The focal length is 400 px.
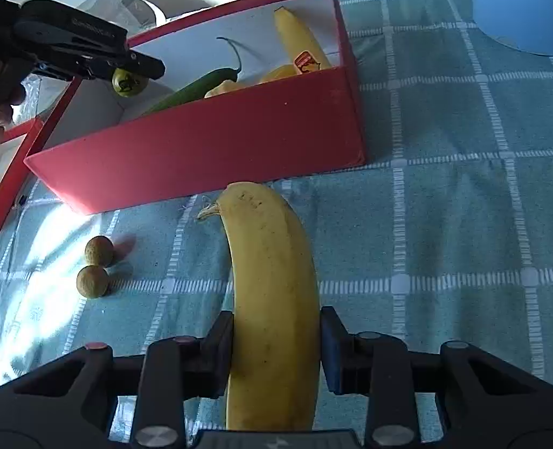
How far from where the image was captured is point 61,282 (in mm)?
356

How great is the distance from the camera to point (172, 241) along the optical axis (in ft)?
1.103

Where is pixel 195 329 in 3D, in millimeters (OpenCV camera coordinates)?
(-58, 76, 281)

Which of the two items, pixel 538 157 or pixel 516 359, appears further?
pixel 538 157

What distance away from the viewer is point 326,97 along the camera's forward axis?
0.852 feet

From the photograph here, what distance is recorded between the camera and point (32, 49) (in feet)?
0.782

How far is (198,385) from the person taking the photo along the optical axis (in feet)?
0.292

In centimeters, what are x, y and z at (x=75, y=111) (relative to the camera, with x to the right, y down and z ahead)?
(-23.1, -12.9, 41.0)

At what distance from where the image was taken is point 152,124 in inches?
11.43

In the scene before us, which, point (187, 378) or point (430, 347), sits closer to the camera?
point (187, 378)

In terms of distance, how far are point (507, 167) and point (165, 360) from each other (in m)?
0.286

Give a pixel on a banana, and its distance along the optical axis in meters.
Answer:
(272, 294), 0.124 meters

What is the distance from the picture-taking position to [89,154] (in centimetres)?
32.2

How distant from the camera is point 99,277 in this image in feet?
1.047

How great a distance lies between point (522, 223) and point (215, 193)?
0.814ft

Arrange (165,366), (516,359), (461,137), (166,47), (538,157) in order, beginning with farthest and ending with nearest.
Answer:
(166,47), (461,137), (538,157), (516,359), (165,366)

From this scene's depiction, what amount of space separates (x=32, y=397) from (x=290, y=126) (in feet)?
0.824

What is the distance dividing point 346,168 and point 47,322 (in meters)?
0.307
